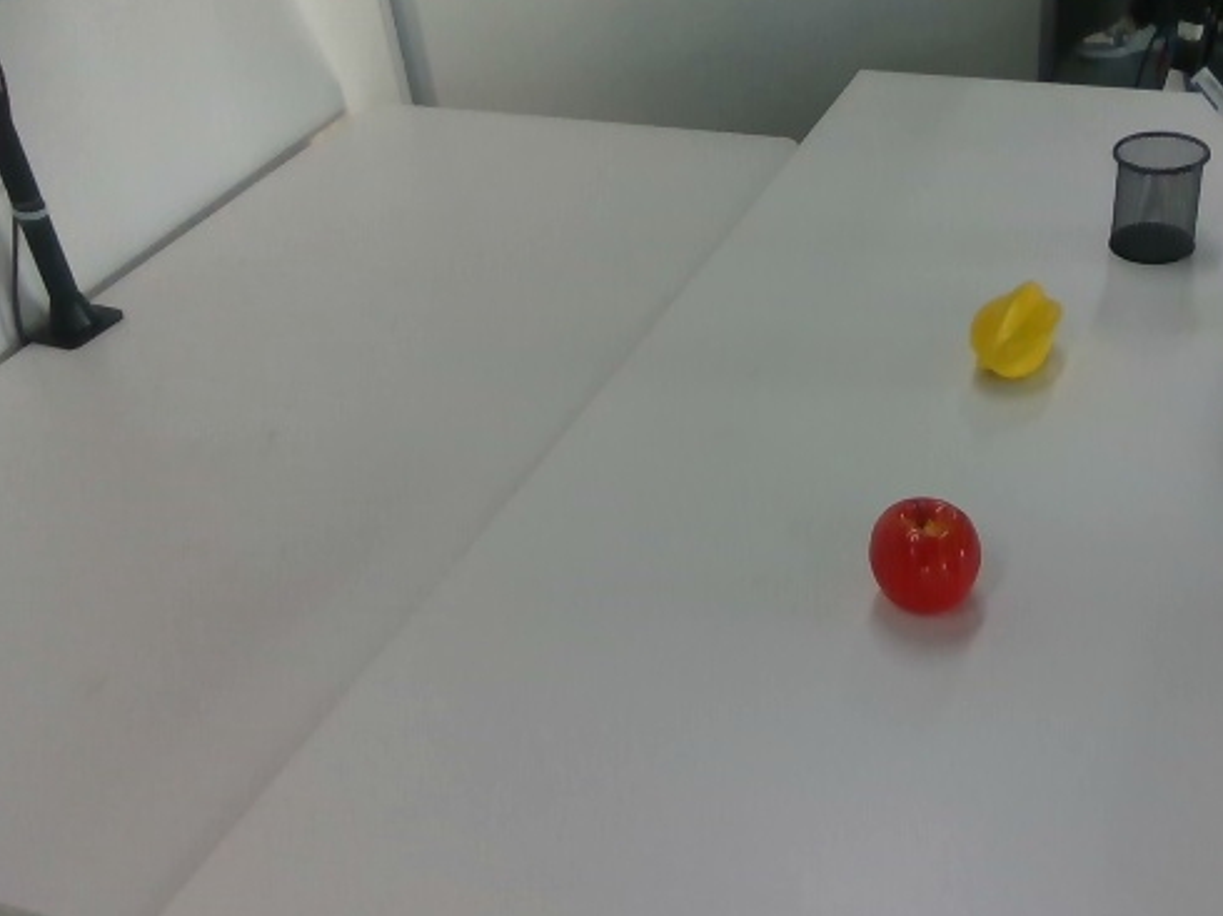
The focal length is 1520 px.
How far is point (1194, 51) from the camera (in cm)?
117.5
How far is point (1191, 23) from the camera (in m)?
1.165
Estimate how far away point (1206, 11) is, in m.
1.142
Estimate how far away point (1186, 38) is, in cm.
117.1
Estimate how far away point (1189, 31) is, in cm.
117.4
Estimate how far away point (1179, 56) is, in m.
1.179
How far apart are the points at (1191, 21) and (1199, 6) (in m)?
0.026
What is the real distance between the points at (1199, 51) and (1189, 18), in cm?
2.7
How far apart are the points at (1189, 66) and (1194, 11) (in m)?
0.050
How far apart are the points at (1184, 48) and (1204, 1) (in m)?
0.048
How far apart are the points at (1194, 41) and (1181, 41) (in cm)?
1.0
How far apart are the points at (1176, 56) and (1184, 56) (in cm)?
0.6
